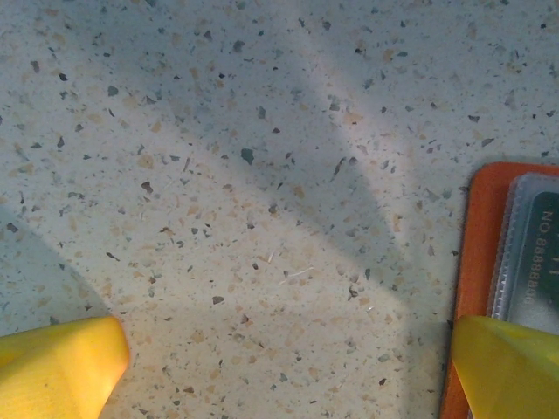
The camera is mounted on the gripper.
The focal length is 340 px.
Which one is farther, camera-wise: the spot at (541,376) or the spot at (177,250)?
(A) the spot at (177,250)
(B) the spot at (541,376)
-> A
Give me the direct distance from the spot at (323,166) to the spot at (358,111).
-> 1.8 centimeters
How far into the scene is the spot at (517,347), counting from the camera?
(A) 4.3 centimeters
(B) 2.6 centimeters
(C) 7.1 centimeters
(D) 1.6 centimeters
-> C
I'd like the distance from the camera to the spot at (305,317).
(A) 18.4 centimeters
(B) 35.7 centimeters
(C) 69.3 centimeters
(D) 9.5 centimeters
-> D
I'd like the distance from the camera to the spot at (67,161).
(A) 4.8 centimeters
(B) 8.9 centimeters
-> B
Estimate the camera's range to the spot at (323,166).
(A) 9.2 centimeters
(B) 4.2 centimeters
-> A
